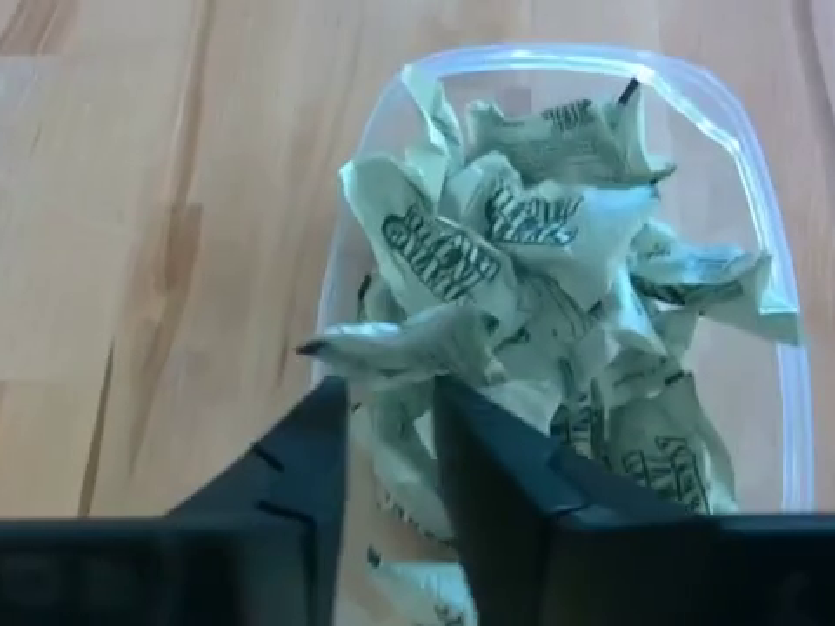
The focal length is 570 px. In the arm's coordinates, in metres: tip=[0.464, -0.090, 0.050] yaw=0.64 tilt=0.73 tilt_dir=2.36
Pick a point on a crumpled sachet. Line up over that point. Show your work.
Crumpled sachet: pixel (394, 345)
Spot straight below the gripper: (403, 415)
Offset right in the image ~ -0.001 m
Offset up in the image ~ 0.012 m
Image right, in the arm's axes = (cos(yaw), sin(yaw)) = (cos(0.64), sin(0.64)) = (0.802, 0.597)
Image up, in the arm's axes = (-sin(yaw), cos(yaw)) = (-0.597, 0.802)
Move = offset right * image right + offset up * image up = -0.001 * (0.802, 0.597) + 0.012 * (-0.597, 0.802) = (-0.008, 0.009) m
New position = tip + move = (0.464, -0.090) + (-0.008, 0.009) = (0.456, -0.081) m
Length of the move = sqrt((-0.008)**2 + 0.009**2) = 0.012 m
Already lined up (within 0.02 m)? 0.012 < 0.02, so yes
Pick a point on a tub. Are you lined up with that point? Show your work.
Tub: pixel (769, 226)
Spot straight below the gripper: (403, 415)
Offset right in the image ~ 0.112 m
Offset up in the image ~ 0.063 m
Image right, in the arm's axes = (cos(yaw), sin(yaw)) = (cos(0.64), sin(0.64)) = (0.802, 0.597)
Image up, in the arm's axes = (-sin(yaw), cos(yaw)) = (-0.597, 0.802)
Move = offset right * image right + offset up * image up = 0.112 * (0.802, 0.597) + 0.063 * (-0.597, 0.802) = (0.052, 0.117) m
New position = tip + move = (0.464, -0.090) + (0.052, 0.117) = (0.516, 0.027) m
Length of the move = sqrt(0.052**2 + 0.117**2) = 0.128 m
Lined up (within 0.02 m)? 0.128 >= 0.02, so no
